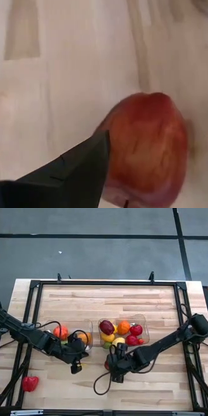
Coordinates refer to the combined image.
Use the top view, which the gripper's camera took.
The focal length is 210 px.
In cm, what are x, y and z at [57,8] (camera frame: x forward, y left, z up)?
(20.7, 4.3, 9.1)

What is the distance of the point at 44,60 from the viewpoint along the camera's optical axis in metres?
0.197

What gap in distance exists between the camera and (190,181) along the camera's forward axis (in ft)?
0.526

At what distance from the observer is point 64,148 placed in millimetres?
179

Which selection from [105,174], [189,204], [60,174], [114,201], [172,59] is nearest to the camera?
[60,174]

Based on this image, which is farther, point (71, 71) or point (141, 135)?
point (71, 71)

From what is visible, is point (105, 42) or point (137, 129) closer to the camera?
point (137, 129)

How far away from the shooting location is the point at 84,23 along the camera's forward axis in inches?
7.89

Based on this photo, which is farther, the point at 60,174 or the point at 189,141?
the point at 189,141

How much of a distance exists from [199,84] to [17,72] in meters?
0.164

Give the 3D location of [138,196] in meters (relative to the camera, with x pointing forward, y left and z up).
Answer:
(0.105, -0.018, -0.049)

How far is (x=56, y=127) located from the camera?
184 mm

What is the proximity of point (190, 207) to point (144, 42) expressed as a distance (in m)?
0.150

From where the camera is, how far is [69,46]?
0.647ft

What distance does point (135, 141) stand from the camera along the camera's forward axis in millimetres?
112

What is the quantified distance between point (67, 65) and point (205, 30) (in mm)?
135

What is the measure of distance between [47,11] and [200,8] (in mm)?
149

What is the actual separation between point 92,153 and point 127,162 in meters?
0.034

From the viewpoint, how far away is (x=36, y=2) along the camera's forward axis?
0.690 ft

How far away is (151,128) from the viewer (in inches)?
4.48

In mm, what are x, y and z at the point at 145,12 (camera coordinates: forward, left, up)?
(195, -40, 89)

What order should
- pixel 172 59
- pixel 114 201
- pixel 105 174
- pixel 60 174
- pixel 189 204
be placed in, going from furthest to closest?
pixel 172 59 → pixel 189 204 → pixel 114 201 → pixel 105 174 → pixel 60 174
